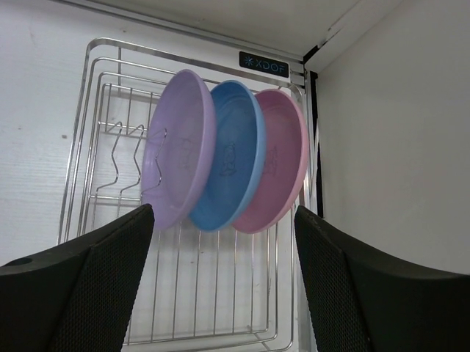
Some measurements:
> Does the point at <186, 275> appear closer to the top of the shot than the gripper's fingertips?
No.
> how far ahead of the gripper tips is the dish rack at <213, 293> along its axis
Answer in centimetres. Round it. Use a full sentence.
The forward offset of the dish rack at <213, 293> from the gripper's fingertips along the tool axis is 6 centimetres.
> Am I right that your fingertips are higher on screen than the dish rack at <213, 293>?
Yes.
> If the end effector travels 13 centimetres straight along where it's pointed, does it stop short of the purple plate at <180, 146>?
Yes
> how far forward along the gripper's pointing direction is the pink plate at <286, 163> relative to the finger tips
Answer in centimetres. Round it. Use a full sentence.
The along-axis distance from the fingertips to the pink plate at <286, 163> works out to 16 centimetres.
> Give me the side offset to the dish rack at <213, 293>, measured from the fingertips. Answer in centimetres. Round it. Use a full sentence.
Relative to the jaws, the side-to-side position of the dish rack at <213, 293> is 3 centimetres to the left.
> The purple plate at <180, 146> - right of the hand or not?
No
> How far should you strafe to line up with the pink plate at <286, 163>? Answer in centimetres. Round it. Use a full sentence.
In the left-right direction, the pink plate at <286, 163> is displaced from the claw by 7 centimetres to the right.
